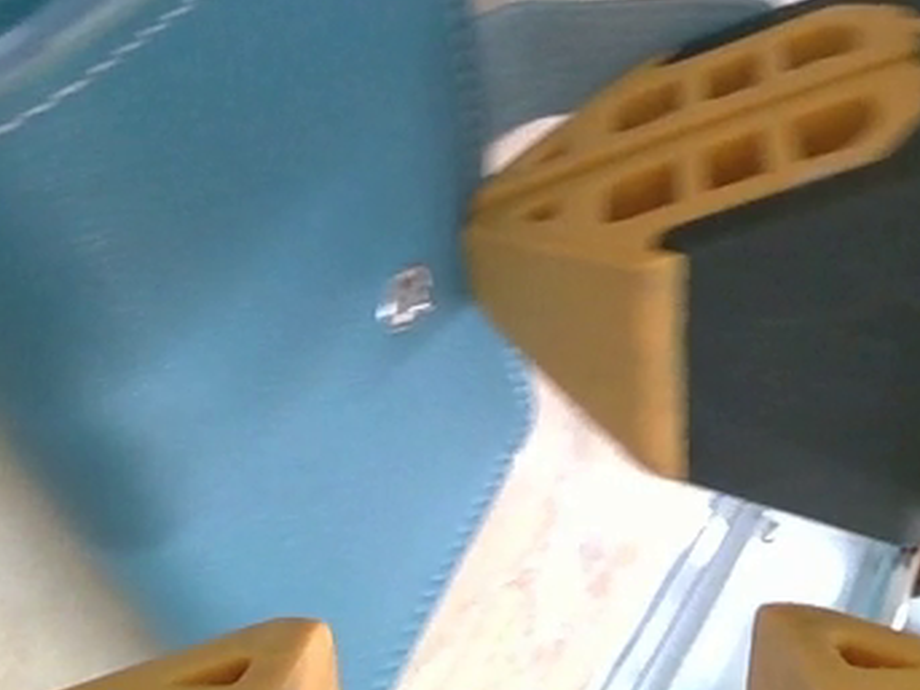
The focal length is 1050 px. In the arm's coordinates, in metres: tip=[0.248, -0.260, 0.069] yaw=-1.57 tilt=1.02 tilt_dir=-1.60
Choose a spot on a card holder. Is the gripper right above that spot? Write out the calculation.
Card holder: at (191, 253)
Where the gripper would land: (220, 500)
Gap right in the image ≈ 0.001 m
Gap up in the image ≈ 0.030 m
Image right, in the arm's axes = (cos(yaw), sin(yaw)) = (cos(-1.57), sin(-1.57)) = (0.001, -1.000)
Image up, in the arm's axes = (-sin(yaw), cos(yaw)) = (1.000, 0.001)
Move = gap right × image right + gap up × image up = 0.001 × (0.001, -1.000) + 0.030 × (1.000, 0.001) = (0.030, -0.001) m
Goal = tip + move = (0.248, -0.260) + (0.030, -0.001) = (0.278, -0.261) m
Distance to move = √(0.030² + (-0.001)²) = 0.030 m
Lined up (within 0.02 m)? 0.030 ≥ 0.02, so no
